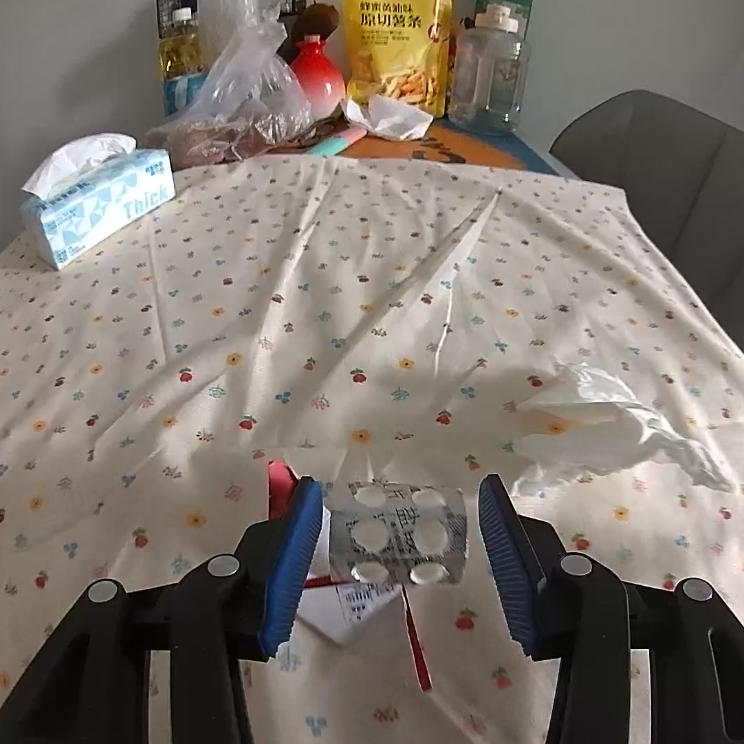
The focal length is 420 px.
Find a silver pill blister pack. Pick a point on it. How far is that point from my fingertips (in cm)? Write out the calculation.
Where the fingertips would meet: pixel (397, 490), depth ≈ 13.1 cm
Silver pill blister pack: pixel (399, 538), depth ≈ 10.7 cm
Forward = object depth - fingertip depth = 10.7 - 13.1 = -2.4 cm
Right of the fingertips ≈ 0.1 cm
Down from the fingertips ≈ 0.7 cm
Distance = √(forward² + right² + down²) = √((-2.4)² + 0.1² + 0.7²) = 2.5 cm
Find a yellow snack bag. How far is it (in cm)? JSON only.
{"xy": [399, 36], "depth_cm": 48.2}
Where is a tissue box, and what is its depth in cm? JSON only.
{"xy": [100, 205], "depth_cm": 26.9}
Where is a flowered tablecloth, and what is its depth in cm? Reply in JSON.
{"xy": [234, 325], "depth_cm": 22.0}
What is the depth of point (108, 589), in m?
0.063
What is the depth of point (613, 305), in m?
0.259
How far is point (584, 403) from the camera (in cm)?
15.7
